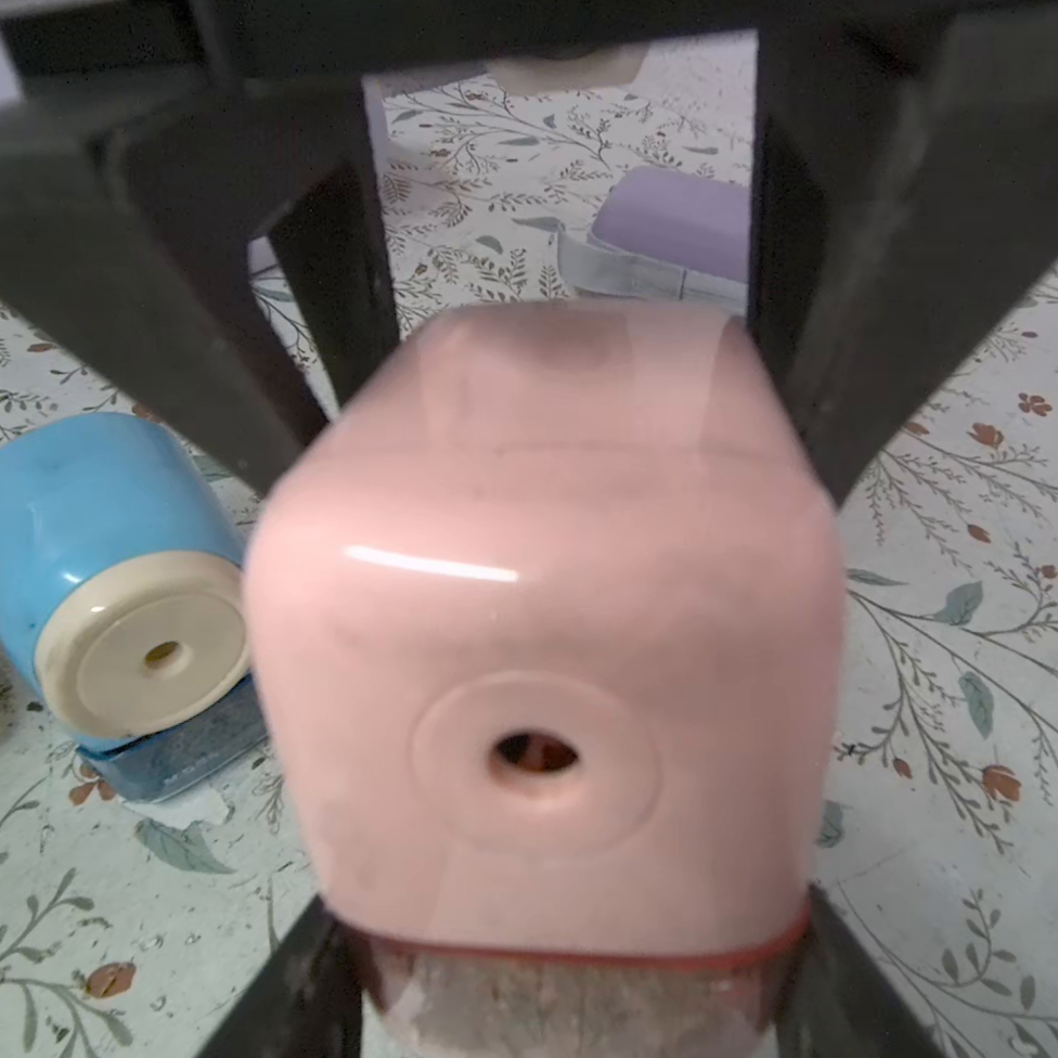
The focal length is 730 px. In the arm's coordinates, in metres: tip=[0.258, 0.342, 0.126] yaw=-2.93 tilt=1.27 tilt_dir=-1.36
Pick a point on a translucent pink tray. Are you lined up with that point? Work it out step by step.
Translucent pink tray: at (566, 1014)
Where the gripper would land, going straight down: (573, 939)
Gap right in the picture ≈ -0.001 m
Gap up in the picture ≈ -0.010 m
Picture right, in the arm's axes = (cos(yaw), sin(yaw)) = (cos(-2.93), sin(-2.93)) = (-0.978, -0.210)
Picture up, in the arm's axes = (-sin(yaw), cos(yaw)) = (0.210, -0.978)
Move = gap right × picture right + gap up × picture up = -0.001 × (-0.978, -0.210) + (-0.010) × (0.210, -0.978) = (-0.001, 0.010) m
Target = tip + move = (0.258, 0.342) + (-0.001, 0.010) = (0.257, 0.352) m
Length of the move = √((-0.001)² + 0.010²) = 0.010 m
Lined up (within 0.02 m)? 0.010 < 0.02, so yes
